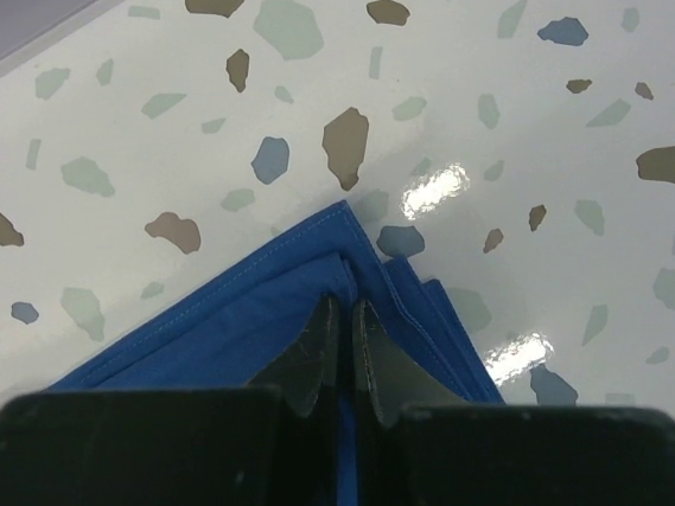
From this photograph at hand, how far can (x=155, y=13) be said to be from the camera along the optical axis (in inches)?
6.12

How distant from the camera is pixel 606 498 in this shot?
0.095 ft

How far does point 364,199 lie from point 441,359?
0.06m

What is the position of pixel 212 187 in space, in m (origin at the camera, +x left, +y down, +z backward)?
(0.042, -0.022, -0.159)

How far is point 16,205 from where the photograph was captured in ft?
0.53

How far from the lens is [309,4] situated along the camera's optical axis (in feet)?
0.50

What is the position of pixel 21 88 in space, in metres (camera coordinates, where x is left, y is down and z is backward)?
(0.106, -0.056, -0.159)

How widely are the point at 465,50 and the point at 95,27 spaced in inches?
4.86

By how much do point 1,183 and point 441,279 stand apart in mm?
154

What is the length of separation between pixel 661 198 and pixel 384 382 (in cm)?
13.0

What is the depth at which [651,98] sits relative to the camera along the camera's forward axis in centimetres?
15.1

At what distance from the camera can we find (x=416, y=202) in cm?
15.7

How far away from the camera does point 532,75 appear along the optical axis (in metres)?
0.15

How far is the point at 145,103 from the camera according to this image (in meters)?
0.16

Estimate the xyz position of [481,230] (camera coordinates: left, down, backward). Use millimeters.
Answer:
(-49, -8, -156)

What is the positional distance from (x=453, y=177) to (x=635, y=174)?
0.06 meters

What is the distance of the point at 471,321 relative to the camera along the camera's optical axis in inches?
6.25

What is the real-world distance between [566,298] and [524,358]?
0.083 ft
